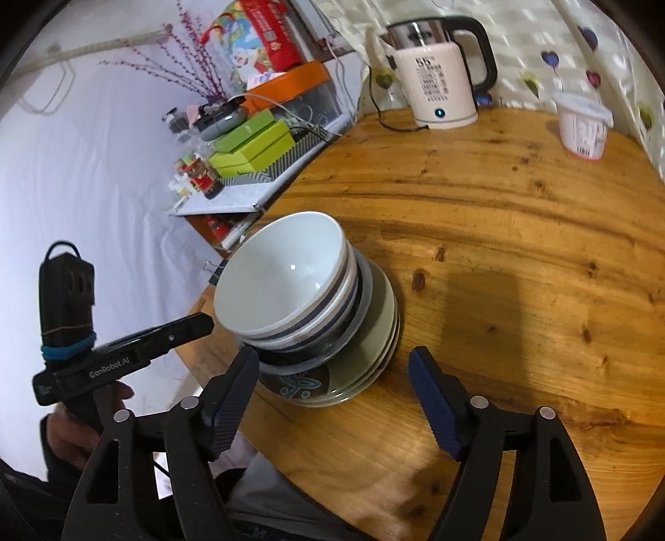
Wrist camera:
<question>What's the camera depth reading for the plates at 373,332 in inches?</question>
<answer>Roughly 7.6 in.</answer>
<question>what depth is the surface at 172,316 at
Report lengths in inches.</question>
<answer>42.3 in from the camera.</answer>
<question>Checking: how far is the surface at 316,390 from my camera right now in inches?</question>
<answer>7.2 in from the camera.</answer>
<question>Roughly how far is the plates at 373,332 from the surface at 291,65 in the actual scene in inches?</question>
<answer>It comes to 29.9 in.</answer>
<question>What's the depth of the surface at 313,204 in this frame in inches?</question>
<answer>Roughly 16.0 in.</answer>
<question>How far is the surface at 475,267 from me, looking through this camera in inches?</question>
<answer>Roughly 8.6 in.</answer>
